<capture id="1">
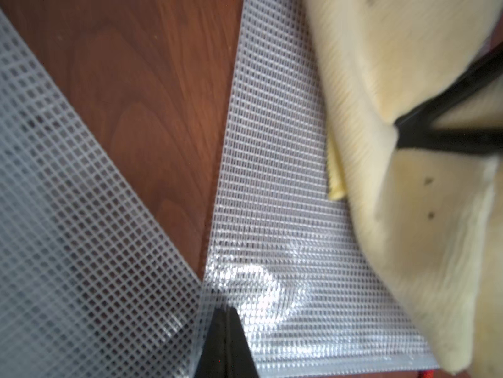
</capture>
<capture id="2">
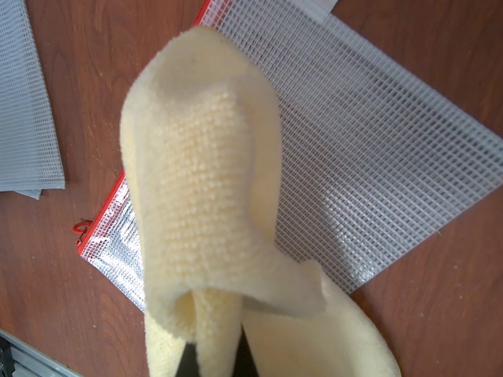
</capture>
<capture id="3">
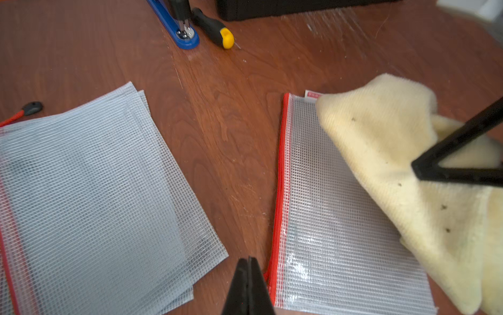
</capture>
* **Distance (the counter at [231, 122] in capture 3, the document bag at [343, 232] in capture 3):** 18.4 cm
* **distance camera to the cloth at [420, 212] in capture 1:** 10.7 cm
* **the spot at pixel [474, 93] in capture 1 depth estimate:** 10.2 cm
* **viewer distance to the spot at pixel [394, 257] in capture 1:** 11.1 cm
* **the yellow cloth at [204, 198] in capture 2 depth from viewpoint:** 6.0 cm
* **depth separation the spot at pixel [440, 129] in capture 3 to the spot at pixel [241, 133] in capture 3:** 9.4 cm
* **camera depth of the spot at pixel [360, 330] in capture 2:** 15.4 cm
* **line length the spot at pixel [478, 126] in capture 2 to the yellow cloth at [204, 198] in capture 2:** 13.8 cm
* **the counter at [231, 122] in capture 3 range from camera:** 24.2 cm
